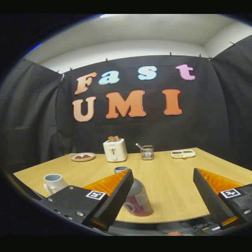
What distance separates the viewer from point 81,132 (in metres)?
1.144

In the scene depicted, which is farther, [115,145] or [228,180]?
[115,145]

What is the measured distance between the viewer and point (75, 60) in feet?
4.561

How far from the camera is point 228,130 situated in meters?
0.764

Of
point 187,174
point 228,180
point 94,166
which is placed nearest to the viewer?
point 228,180

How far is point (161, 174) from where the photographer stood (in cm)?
48.4

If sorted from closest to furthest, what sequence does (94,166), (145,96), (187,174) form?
(187,174), (94,166), (145,96)

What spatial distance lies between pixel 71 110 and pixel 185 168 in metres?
1.269

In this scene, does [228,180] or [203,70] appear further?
[203,70]

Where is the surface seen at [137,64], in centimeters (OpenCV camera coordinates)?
(7.2, -70.9, 103.0)

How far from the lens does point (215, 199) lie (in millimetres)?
50

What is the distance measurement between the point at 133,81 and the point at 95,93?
397mm

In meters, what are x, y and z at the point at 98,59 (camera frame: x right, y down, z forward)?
(-0.461, -1.012, 1.307)

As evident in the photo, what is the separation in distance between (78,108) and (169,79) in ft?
3.174

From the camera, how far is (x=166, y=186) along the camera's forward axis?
1.183ft

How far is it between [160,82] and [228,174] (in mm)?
969

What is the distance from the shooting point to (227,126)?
2.520ft

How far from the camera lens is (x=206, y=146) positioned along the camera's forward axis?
0.823 meters

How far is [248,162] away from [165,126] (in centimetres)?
86.5

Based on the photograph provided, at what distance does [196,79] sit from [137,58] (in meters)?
0.651

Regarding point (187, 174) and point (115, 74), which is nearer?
point (187, 174)

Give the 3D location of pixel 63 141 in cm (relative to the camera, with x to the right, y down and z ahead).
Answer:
(-74.2, 18.7, 117.7)

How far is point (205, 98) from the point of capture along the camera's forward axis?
0.847 meters
